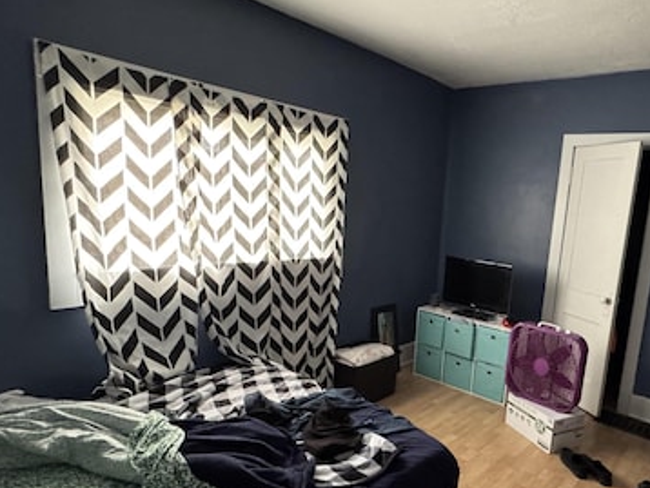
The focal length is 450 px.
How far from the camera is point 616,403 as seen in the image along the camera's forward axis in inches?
112

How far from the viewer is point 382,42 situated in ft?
9.96

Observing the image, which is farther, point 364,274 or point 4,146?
point 364,274

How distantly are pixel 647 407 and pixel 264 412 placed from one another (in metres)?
2.62

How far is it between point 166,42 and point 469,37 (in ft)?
5.40

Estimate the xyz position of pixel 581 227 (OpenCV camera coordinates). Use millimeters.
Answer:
(1899, -123, 2956)

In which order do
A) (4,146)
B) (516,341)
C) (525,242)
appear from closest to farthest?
(4,146) < (516,341) < (525,242)

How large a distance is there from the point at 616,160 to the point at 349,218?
1.89 m

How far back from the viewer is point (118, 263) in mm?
2339

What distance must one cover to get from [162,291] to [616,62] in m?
3.05

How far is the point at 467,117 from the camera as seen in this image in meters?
3.80

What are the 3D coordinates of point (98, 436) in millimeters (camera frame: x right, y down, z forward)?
(-723, 661, 1660)

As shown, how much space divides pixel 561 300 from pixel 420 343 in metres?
1.21

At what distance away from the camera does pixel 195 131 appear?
8.37 ft

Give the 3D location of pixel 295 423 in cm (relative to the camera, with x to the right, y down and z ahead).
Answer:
(-11, 79, 195)

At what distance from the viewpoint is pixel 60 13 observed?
7.29 ft

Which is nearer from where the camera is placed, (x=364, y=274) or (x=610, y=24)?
(x=610, y=24)

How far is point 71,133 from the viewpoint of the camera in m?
2.23

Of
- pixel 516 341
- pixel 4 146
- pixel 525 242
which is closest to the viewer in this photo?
pixel 4 146

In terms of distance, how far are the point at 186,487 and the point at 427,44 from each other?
2747 mm

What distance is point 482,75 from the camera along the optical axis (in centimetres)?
340

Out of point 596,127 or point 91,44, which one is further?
point 596,127

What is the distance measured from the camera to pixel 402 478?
1.50 m
